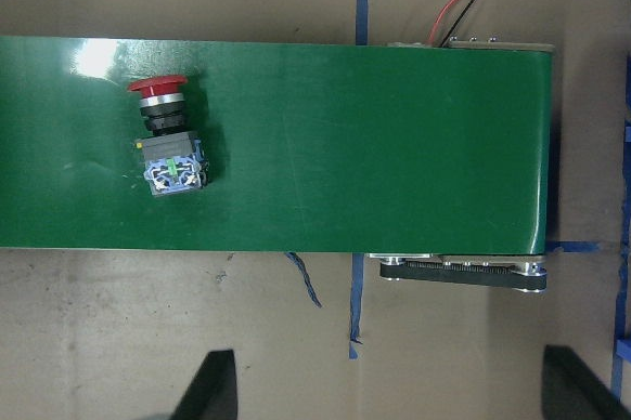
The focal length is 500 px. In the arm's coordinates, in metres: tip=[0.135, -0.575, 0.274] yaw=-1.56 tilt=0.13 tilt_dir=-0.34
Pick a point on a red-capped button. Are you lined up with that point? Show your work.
Red-capped button: pixel (159, 86)
Where the gripper would land: (350, 247)
Offset right in the picture: about -0.130 m
Offset up in the picture: about 0.124 m
Picture right, in the arm's axes = (cos(yaw), sin(yaw)) = (cos(-1.56), sin(-1.56)) = (0.011, -1.000)
Picture up, in the arm's axes = (-sin(yaw), cos(yaw)) = (1.000, 0.011)
Move = offset right * picture right + offset up * picture up = -0.130 * (0.011, -1.000) + 0.124 * (1.000, 0.011) = (0.123, 0.131) m
Goal = tip + move = (0.135, -0.575) + (0.123, 0.131) = (0.258, -0.444) m
Length of the move = sqrt(0.123^2 + 0.131^2) = 0.180 m
Lined up (within 0.02 m)? 0.180 >= 0.02, so no
